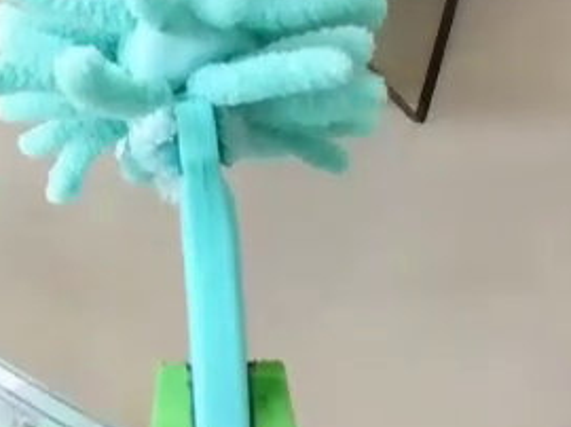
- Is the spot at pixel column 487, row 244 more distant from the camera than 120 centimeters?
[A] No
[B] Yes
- [A]
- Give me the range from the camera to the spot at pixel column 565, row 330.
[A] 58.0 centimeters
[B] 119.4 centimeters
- [A]
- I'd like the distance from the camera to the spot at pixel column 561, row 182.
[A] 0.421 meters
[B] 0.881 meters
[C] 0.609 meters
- [C]
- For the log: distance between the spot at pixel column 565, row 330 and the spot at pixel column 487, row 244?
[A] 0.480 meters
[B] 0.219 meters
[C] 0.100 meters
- [C]
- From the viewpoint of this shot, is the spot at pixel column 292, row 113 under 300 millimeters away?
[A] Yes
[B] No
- [A]
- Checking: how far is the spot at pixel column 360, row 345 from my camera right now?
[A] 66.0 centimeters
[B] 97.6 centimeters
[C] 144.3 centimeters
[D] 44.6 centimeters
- [A]
